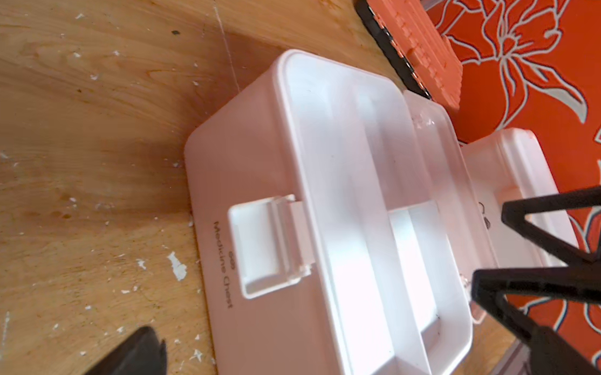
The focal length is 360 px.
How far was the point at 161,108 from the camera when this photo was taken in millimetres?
305

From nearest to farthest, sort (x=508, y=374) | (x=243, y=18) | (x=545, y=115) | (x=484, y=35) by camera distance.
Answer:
(x=243, y=18), (x=508, y=374), (x=545, y=115), (x=484, y=35)

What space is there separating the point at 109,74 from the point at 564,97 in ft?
2.488

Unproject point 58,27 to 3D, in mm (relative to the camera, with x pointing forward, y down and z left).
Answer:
(269, -107, 168)

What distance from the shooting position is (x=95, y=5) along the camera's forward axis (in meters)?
0.290

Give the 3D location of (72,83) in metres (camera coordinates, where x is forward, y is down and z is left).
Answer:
(0.266, -0.069, 0.155)

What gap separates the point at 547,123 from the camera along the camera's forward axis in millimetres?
669

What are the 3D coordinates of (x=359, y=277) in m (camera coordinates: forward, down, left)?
(0.255, 0.057, -0.042)

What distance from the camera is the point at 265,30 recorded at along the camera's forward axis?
415mm

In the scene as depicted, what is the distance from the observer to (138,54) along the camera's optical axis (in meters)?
0.304

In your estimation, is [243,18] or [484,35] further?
[484,35]

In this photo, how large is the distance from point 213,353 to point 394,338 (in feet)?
0.424

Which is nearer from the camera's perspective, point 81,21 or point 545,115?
point 81,21

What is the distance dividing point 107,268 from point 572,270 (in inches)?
10.21

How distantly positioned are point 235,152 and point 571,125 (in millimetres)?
696

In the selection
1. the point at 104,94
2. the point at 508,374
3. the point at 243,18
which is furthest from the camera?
the point at 508,374

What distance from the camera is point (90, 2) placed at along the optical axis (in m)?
0.288

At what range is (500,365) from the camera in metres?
0.591

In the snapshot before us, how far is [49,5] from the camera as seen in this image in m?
0.268

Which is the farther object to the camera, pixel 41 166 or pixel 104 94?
pixel 104 94

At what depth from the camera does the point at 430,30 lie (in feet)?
2.125

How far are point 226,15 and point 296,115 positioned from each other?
0.220 m

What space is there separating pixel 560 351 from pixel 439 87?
590 mm
